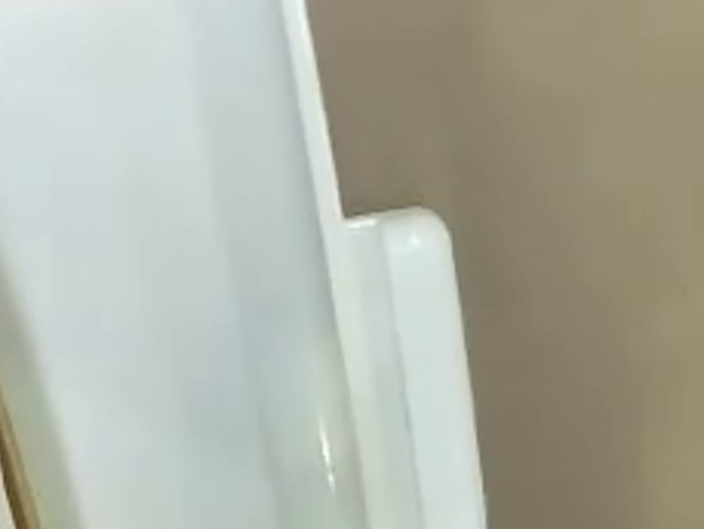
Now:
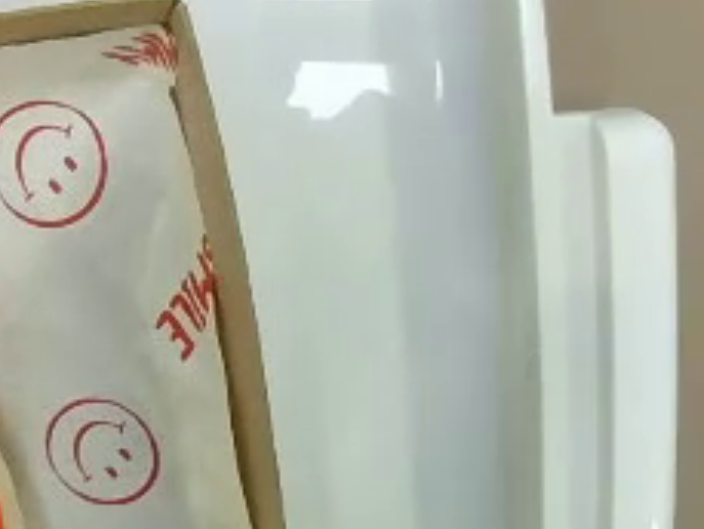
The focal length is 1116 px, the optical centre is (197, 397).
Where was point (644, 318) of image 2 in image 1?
[437, 385]
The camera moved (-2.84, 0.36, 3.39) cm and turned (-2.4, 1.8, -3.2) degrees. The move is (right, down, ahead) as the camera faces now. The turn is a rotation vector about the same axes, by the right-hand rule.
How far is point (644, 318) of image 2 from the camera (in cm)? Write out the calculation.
Same point in image 1: (437, 385)
Lens distortion: too large to triangulate
Depth ≈ 14.7 cm
